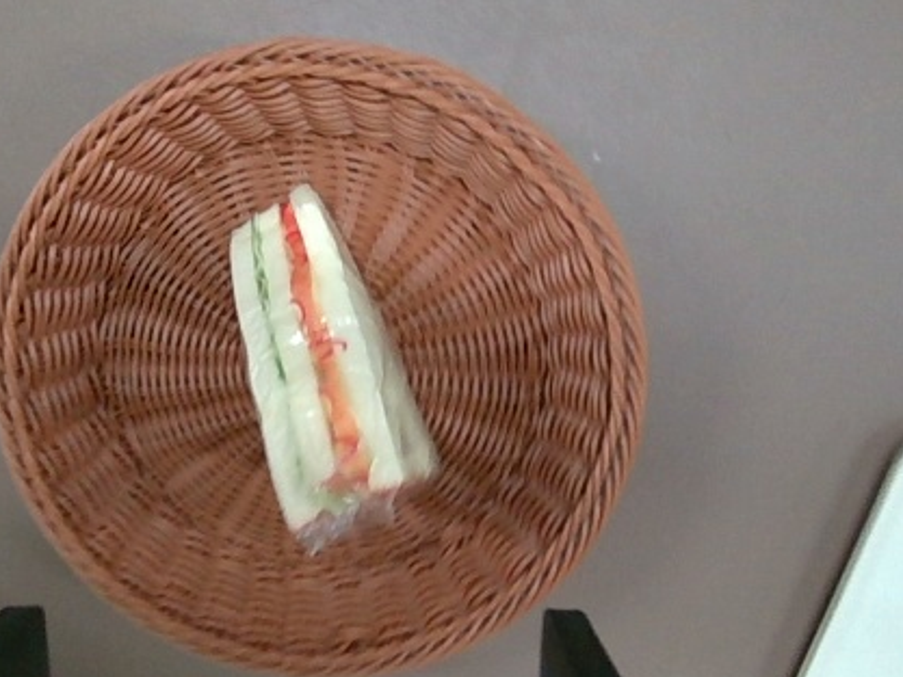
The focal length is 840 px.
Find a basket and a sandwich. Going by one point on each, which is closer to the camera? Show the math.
Basket: at (100, 474), depth ≈ 41.4 cm
Sandwich: at (321, 377), depth ≈ 31.8 cm
Depths: 31.8 < 41.4
Closer: sandwich
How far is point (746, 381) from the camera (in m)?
0.416
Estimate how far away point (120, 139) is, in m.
0.347
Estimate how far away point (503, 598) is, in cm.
38.5
